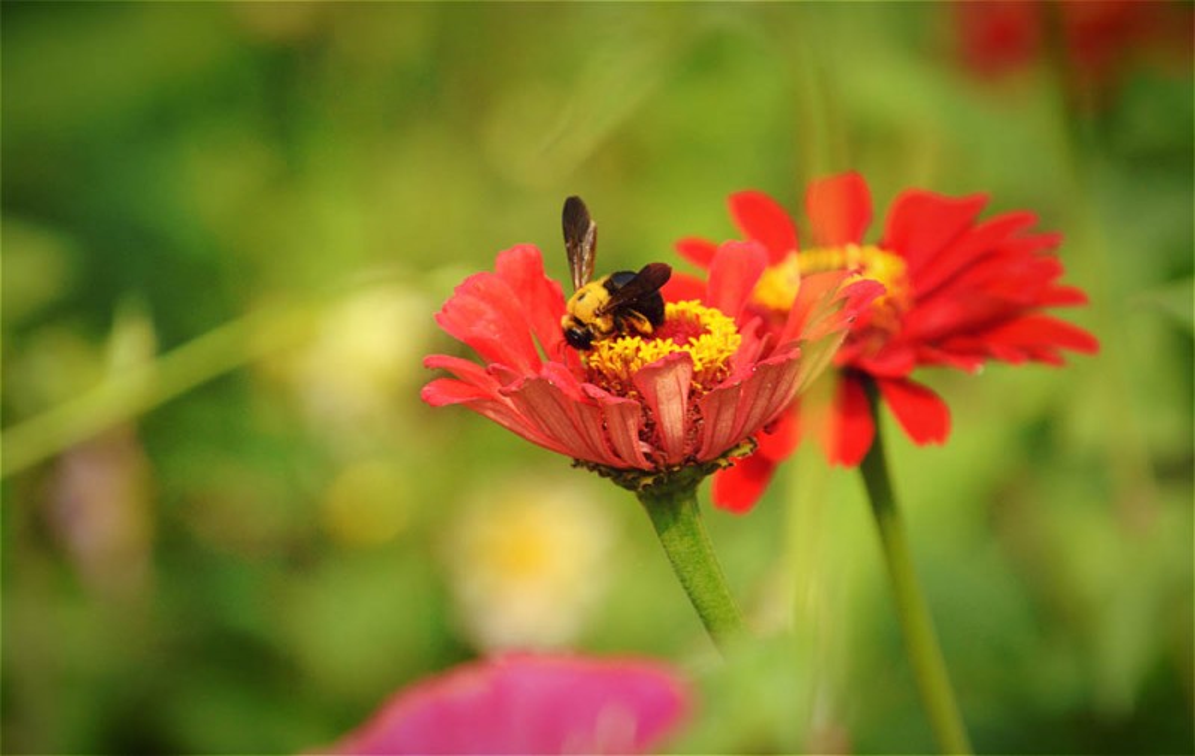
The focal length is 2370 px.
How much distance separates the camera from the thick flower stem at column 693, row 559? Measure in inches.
13.8 in
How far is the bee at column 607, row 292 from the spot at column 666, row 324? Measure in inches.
0.4 in
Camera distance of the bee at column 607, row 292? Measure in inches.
14.4 in
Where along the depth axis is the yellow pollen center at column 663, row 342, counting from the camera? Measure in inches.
14.2 in
